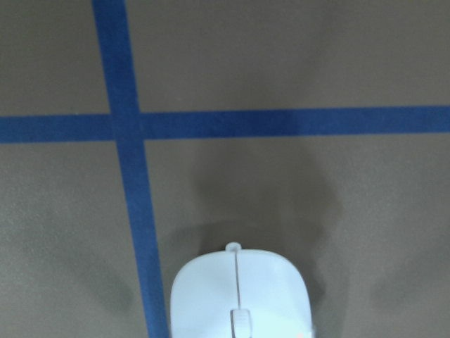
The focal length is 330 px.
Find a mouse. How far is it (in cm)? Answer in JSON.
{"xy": [233, 292], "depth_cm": 12.3}
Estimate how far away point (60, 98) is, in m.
0.11
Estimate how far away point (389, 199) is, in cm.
12.6
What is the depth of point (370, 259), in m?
0.14
